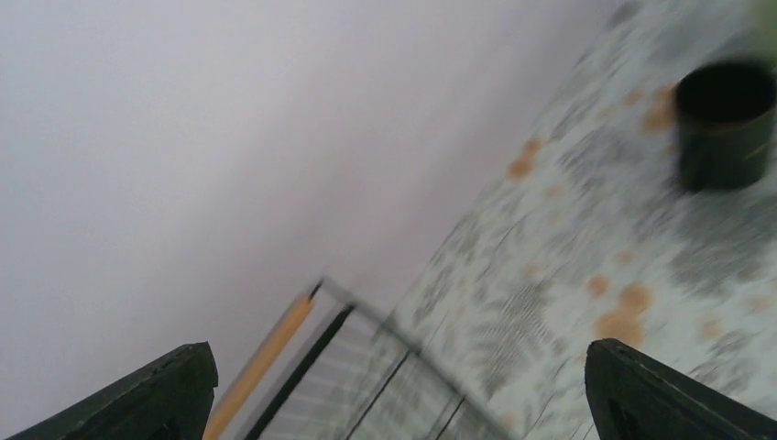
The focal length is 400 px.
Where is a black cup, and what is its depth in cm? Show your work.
Location: (727, 92)
Opposite edges: (726, 61), (726, 189)
Size in pixels = 189 − 61 = 128 px
Physical size ≈ 12.8 cm
Distance from the camera = focal length × physical size / size in pixels = 400 × 12.8 / 128 = 40.0 cm
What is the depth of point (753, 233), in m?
0.392
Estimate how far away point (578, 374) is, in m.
0.421
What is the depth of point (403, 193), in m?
0.523
